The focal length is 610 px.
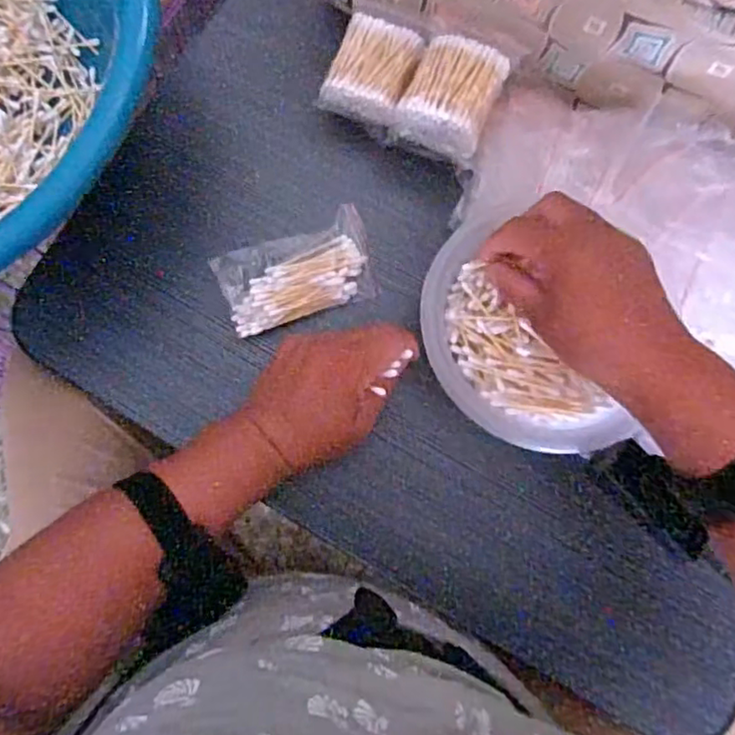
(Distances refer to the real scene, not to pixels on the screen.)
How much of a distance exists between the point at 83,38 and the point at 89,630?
0.44 m

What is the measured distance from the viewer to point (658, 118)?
0.46 metres

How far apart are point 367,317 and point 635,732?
1.072 ft

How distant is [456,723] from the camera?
28.6cm

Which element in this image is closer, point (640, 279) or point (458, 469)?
point (640, 279)

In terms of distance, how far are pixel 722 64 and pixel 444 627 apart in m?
0.44

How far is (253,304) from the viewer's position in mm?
447

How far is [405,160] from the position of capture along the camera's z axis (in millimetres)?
490

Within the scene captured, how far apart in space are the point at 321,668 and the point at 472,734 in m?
0.07

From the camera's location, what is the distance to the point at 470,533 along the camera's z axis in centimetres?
47.7

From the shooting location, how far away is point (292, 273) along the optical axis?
1.475 feet

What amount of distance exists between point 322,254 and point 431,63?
0.16 meters

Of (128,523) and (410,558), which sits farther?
(410,558)

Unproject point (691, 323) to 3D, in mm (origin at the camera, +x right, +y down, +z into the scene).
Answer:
(226, -37, 464)

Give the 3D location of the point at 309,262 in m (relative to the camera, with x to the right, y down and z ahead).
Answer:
(-0.045, -0.082, 0.451)

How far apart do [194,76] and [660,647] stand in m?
0.56

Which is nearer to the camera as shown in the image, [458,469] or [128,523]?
[128,523]

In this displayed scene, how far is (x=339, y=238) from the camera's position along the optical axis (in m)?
0.45

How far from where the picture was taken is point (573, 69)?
19.09 inches

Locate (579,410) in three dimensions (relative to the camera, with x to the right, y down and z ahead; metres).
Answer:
(0.139, 0.024, 0.442)

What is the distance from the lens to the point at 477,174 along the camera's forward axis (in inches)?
19.10
